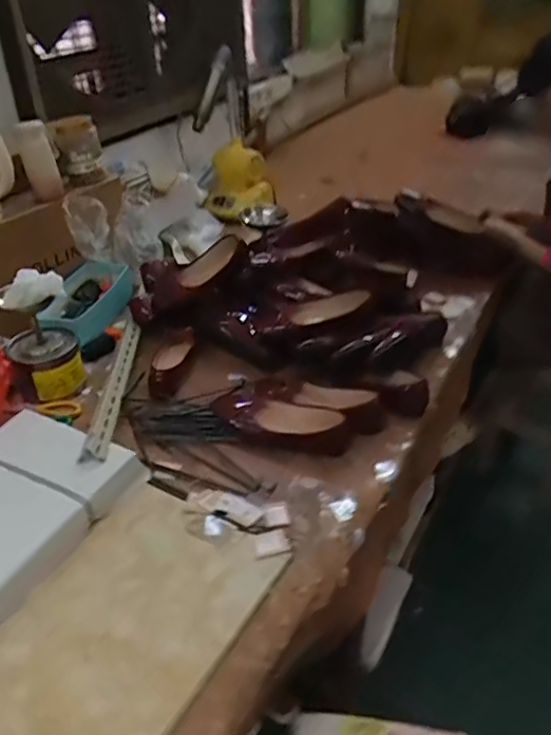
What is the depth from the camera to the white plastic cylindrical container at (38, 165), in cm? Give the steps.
Edges: (25, 121), (52, 200)
Real size across the line of sight ≈ 19.3 cm
Size in pixels = √((52 - 25)² + (200 - 121)²) = 83 px
Focal length ≈ 600 px
Distance from the camera = focal length · real size / size in pixels = 600 · 19.3 / 83 = 139.5 cm
